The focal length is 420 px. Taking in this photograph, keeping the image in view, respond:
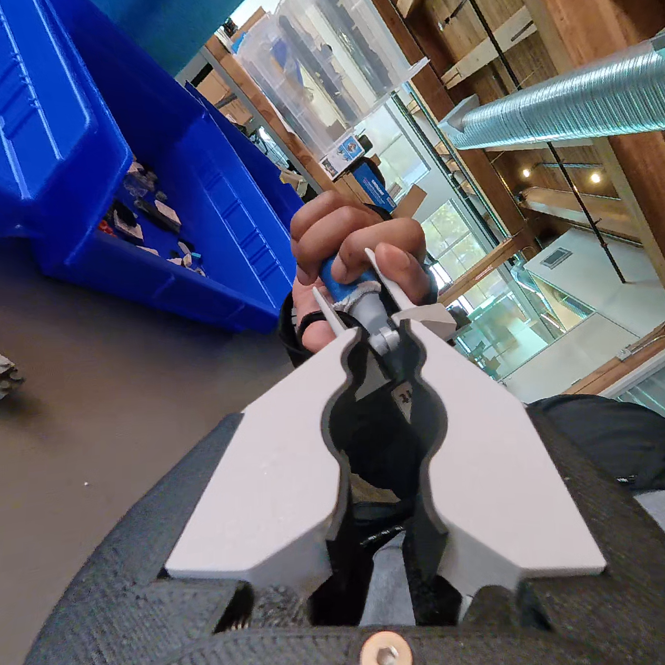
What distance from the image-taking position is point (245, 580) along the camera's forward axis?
62 millimetres

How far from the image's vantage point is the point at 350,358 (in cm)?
11.8

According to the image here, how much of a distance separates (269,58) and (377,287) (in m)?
1.569

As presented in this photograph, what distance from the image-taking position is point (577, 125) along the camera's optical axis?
3075mm

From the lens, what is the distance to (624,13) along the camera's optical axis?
121.11 inches

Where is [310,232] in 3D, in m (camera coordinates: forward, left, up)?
(0.256, 0.009, 0.055)

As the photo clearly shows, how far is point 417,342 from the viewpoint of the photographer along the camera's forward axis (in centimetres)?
11.9

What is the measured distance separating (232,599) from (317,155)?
1.693m

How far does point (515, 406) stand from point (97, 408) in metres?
0.244

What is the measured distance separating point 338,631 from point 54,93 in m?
0.318

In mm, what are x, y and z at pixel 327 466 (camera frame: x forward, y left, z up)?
(80, 0, -26)

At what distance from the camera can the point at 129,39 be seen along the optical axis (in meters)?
0.475

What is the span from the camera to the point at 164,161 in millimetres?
568

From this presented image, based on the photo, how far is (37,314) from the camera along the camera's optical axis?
277 mm

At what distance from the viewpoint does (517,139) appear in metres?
4.243

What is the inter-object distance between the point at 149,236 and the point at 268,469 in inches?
16.70

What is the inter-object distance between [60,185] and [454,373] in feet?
0.930

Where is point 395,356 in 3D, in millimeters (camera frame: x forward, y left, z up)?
(156, -25, -10)
